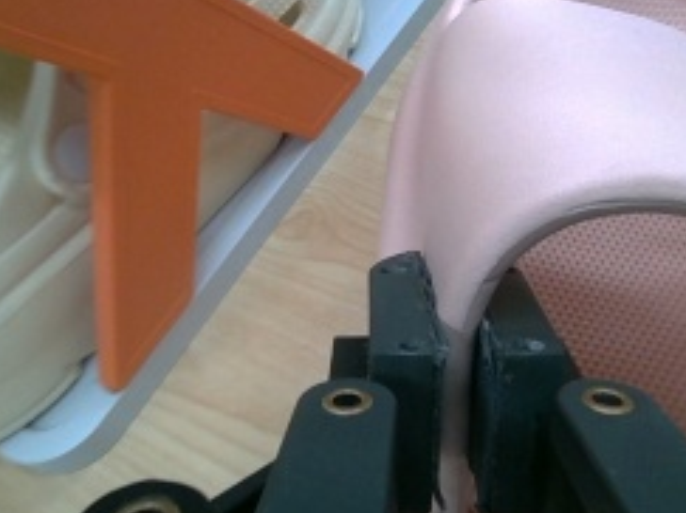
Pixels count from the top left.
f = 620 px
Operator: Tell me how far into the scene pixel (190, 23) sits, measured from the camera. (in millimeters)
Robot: Roughly 157 mm.
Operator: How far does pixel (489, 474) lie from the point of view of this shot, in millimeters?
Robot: Close to 77 mm.
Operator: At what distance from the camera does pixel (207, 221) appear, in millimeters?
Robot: Depth: 216 mm.
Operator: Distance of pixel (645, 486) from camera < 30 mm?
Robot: no
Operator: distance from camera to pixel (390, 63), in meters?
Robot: Its depth is about 0.250 m.
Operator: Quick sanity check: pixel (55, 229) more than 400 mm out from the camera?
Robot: no
